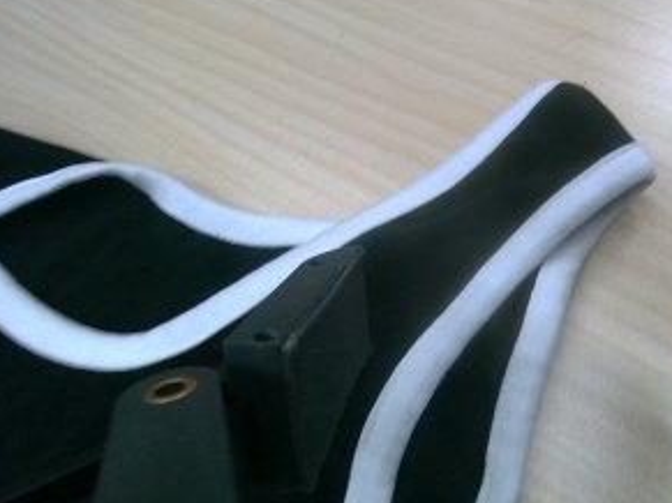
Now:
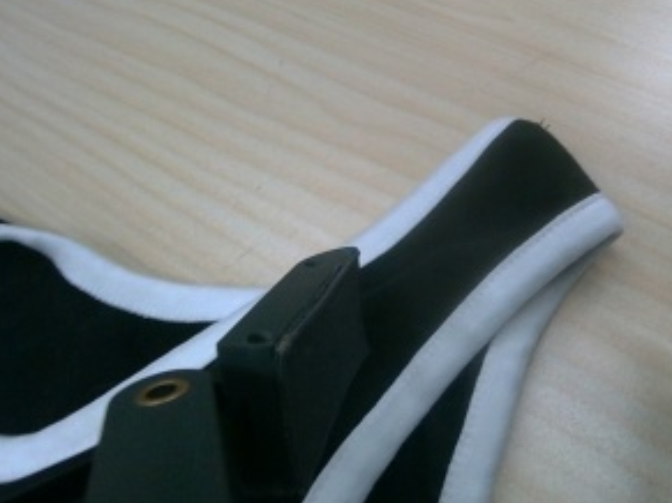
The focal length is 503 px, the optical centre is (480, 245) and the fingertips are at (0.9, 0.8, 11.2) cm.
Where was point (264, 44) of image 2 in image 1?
[325, 18]
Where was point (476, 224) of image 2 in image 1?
[526, 170]
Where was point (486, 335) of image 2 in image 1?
[531, 266]
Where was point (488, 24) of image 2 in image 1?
[529, 5]
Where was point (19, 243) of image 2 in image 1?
[122, 178]
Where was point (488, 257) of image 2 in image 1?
[538, 195]
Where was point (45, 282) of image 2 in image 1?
[145, 211]
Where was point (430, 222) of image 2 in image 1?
[483, 168]
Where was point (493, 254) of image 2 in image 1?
[542, 193]
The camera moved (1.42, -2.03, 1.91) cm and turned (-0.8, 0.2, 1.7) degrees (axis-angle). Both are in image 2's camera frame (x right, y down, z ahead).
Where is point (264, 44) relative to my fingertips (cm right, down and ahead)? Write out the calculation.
Same point in image 1: (325, 18)
Lens distortion: small
With the camera's turn undone = (325, 18) rotated by (0.8, -0.2, -1.7) degrees = (315, 14)
Disparity in x = 315 − 264 = 51 px
Pixels from centre = 315 − 480 = -165 px
Depth = (focal length × move right − pixels from centre × move ahead) ÷ disparity = (503 × 1.42 − (-165) × 1.91) ÷ 51 = (714.26 − (-315.15)) ÷ 51 = 1029.41 ÷ 51 = 20.2 cm
Right of the camera ≈ -8.8 cm
Down from the camera ≈ -8.2 cm
Offset = (right, down, depth) − fingertips = (-8.8, -8.2, 20.2) − (0.9, 0.8, 11.2) = (-9.7, -9.0, 9.0) cm
If I closed now, would that point be between the fingertips? no
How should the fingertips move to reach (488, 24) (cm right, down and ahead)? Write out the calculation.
Same point in image 1: (529, 5)
Lens distortion: small
With the camera's turn undone = (529, 5) rotated by (0.8, -0.2, -1.7) degrees = (520, -5)
Disparity in x = 520 − 488 = 32 px
Pixels from centre = 520 − 480 = 40 px
Depth = (focal length × move right − pixels from centre × move ahead) ÷ disparity = (503 × 1.42 − 40 × 1.91) ÷ 32 = (714.26 − 76.4) ÷ 32 = 637.86 ÷ 32 = 19.9 cm
Right of the camera = (x − centre x) × depth ÷ focal length = (488 − 480) × 19.9 ÷ 503 = 0.3 cm
Down from the camera = (y − centre y) × depth ÷ focal length = (24 − 245) × 19.9 ÷ 503 = -8.7 cm
Offset = (right, down, depth) − fingertips = (0.3, -8.7, 19.9) − (0.9, 0.8, 11.2) = (-0.6, -9.5, 8.7) cm
If I closed now, would that point be between the fingertips? no
